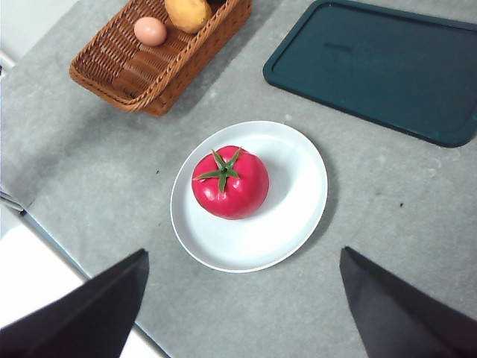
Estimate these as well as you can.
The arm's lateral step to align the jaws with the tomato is 16 mm to the left.
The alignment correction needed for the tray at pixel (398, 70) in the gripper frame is 181 mm to the right and 46 mm up.
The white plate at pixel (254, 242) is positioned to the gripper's right.
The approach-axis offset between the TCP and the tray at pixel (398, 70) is 312 mm.
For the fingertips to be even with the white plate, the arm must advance 208 mm.
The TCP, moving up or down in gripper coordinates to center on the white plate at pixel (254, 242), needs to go 124 mm down.
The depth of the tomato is 330 mm.
